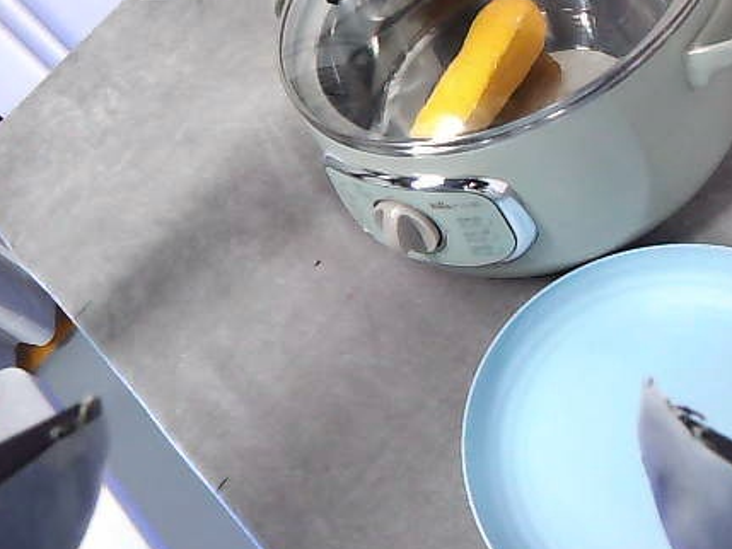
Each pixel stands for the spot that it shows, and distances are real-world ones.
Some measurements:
Give an estimate of the distance between the spot at 521,323 and the spot at 685,316.
=> Estimated: 8.3 centimetres.
Say which is more distant from the camera: the spot at 615,270 or the spot at 249,248.
=> Farther: the spot at 249,248
What's the depth to the spot at 521,323?
=> Approximately 41.6 centimetres.
